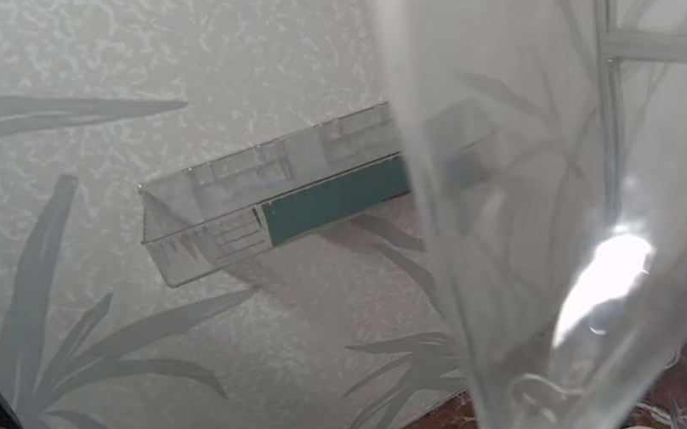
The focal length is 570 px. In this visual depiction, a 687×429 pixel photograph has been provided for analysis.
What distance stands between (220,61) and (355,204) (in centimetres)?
21.6

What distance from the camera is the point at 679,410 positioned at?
63.6cm

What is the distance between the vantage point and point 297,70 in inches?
28.03

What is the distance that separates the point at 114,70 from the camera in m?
0.68

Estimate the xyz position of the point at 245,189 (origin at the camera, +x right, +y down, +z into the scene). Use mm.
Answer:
(-106, -27, 738)

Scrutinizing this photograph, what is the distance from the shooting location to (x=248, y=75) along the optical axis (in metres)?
0.70

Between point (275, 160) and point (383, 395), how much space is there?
37.1 cm

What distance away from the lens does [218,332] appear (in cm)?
78.6

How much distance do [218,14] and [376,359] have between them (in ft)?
1.56

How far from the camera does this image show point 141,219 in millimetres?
726

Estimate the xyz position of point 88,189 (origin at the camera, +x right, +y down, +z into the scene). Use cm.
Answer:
(-25.6, -2.5, 70.4)

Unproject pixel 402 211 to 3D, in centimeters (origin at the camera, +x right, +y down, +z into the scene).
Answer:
(8.6, -0.4, 79.6)

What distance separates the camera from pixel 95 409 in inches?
30.64

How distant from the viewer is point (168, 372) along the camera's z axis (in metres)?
0.79

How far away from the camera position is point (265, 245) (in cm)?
76.2
